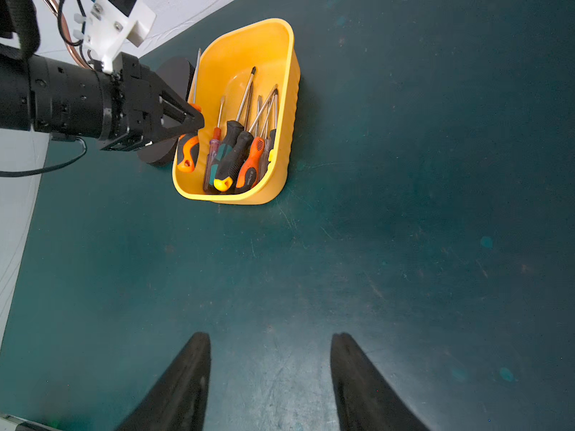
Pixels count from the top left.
1. Would the hand remain short of the shallow yellow plastic storage box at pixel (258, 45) following a 80 cm forward move along its axis? (Y/N)
N
2. Based on the wrist camera, what up or down move of the end effector aligns it with the shallow yellow plastic storage box?
The shallow yellow plastic storage box is 13.7 cm up.
